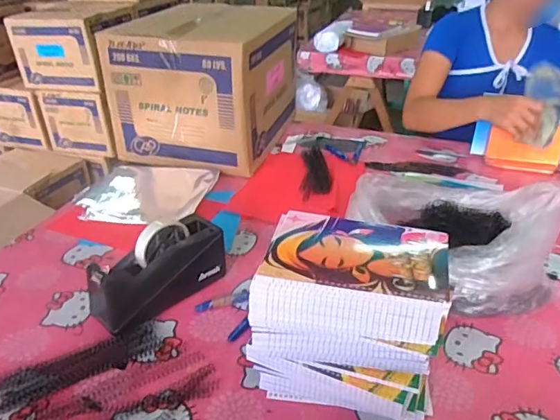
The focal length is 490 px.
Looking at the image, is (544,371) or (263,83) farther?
(263,83)

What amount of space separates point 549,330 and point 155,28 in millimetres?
931

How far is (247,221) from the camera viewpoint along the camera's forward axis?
0.962 meters

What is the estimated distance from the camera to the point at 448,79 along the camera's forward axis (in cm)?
133.9

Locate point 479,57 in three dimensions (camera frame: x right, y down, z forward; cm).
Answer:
(53.5, -40.7, 132.1)

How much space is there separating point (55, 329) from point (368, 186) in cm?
52.5

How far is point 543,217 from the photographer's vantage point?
27.75 inches

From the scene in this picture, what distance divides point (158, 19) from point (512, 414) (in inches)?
38.82

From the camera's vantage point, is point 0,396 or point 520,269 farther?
point 520,269

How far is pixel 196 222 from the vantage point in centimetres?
78.8

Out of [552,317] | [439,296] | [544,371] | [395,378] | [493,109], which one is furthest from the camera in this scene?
[493,109]

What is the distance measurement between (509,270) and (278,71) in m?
0.794

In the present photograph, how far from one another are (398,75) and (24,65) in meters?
1.808

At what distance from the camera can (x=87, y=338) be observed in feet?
2.311

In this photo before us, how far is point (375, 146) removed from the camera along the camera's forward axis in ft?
4.208

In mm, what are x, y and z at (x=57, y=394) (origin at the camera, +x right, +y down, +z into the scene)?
(-274, 227, 606)

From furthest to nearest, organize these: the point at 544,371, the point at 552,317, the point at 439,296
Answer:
the point at 552,317 > the point at 544,371 > the point at 439,296

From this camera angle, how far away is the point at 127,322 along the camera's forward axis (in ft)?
2.273

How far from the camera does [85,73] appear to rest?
7.558ft

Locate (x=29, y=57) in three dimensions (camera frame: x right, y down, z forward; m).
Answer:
(-1.231, -0.748, 2.422)

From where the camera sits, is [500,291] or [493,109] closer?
[500,291]

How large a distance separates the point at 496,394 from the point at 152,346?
0.447m

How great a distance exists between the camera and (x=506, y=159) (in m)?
1.158
